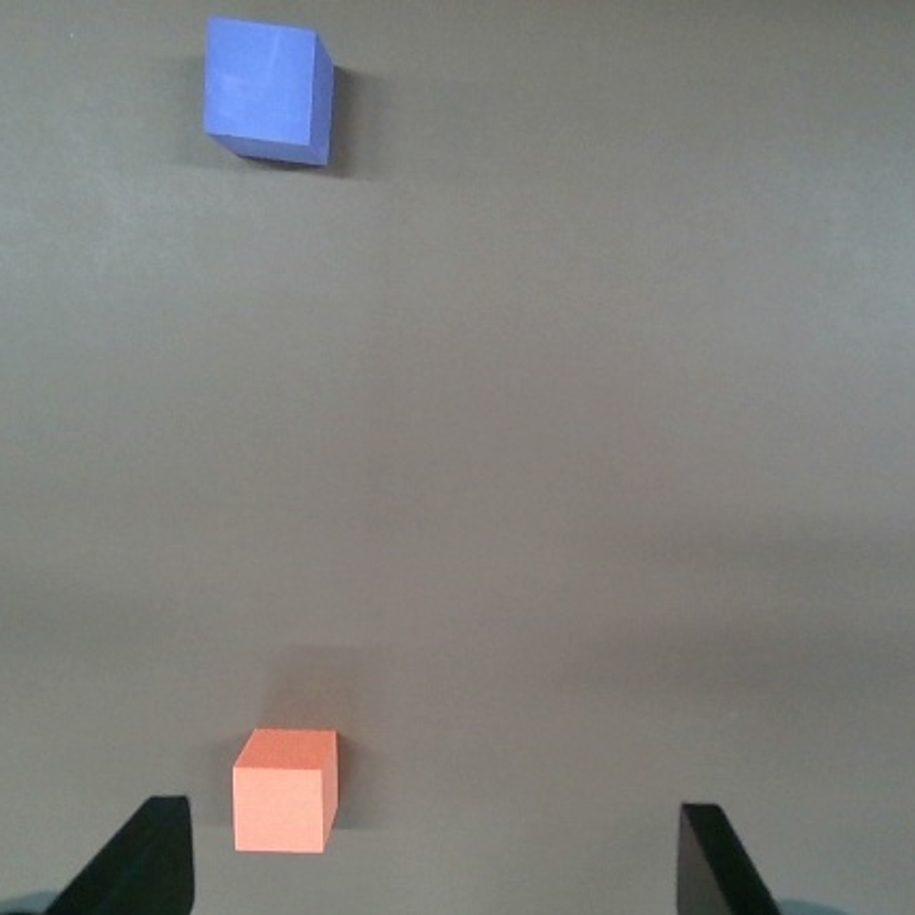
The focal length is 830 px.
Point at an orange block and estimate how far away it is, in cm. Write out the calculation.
Position in the image: (283, 789)
Opposite edges: (285, 730), (285, 851)
Apparent size = 851 - 730 = 121 px
Physical size ~ 8.3 cm
Depth = focal length * physical size / apparent size = 830 * 8.3 / 121 = 56.9 cm
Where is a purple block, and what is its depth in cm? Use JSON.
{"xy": [268, 88], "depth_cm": 45.6}
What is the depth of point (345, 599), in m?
0.58
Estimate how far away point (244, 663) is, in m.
0.59
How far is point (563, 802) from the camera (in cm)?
62.5
